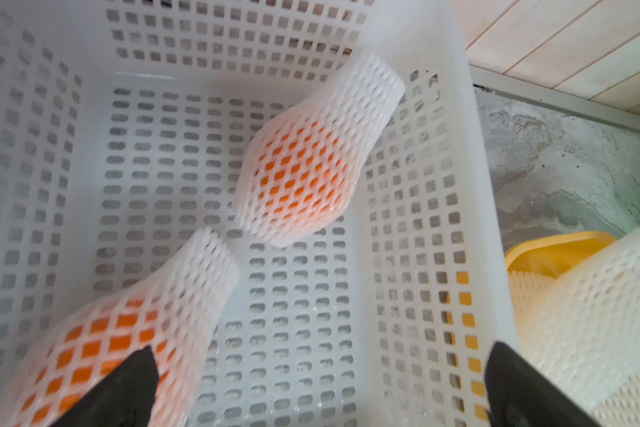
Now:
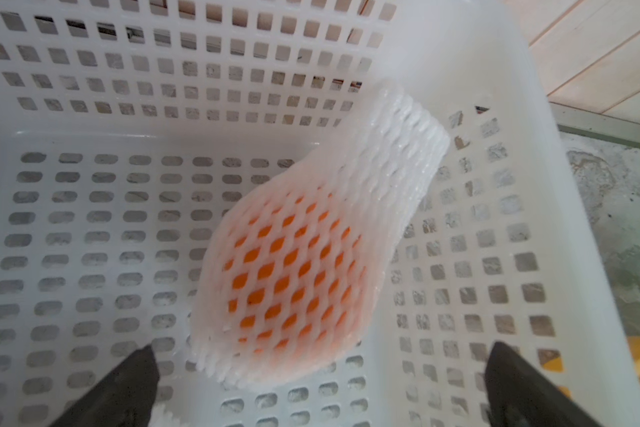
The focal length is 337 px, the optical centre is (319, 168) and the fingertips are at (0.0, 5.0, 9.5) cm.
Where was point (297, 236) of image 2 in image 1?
[305, 141]
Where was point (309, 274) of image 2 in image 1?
[312, 164]
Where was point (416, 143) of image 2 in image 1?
[381, 86]
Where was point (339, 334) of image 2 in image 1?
[328, 202]
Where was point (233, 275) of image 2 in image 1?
[265, 162]
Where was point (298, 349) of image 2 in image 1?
[303, 208]
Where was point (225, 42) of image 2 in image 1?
[259, 16]
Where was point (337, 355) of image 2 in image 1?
[326, 217]
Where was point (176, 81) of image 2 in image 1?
[223, 42]
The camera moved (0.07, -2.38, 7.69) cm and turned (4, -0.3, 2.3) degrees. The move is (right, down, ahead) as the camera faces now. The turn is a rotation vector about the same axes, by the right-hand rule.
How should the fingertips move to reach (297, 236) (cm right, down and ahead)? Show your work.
Same point in image 1: (305, 141)
Lens distortion: small, but non-square pixels can throw off triangulation
Depth by eye ≈ 12.5 cm
Right of the camera = (x - centre x) · depth / focal length = (297 - 319) · 12.5 / 337 = -0.8 cm
Down from the camera = (y - centre y) · depth / focal length = (236 - 168) · 12.5 / 337 = 2.5 cm
From the fingertips = (right, down, depth) - fingertips = (-0.8, 2.5, 12.5) - (0.0, 5.0, 9.5) = (-0.8, -2.5, 3.0) cm
Between the fingers? no
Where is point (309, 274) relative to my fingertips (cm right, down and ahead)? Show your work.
Same point in image 1: (312, 164)
Lens distortion: small, but non-square pixels can throw off triangulation
Depth by eye ≈ 12.3 cm
Right of the camera ≈ -0.4 cm
Down from the camera ≈ 3.6 cm
From the fingertips = (right, down, depth) - fingertips = (-0.4, 3.6, 12.3) - (0.0, 5.0, 9.5) = (-0.4, -1.4, 2.8) cm
Between the fingers? no
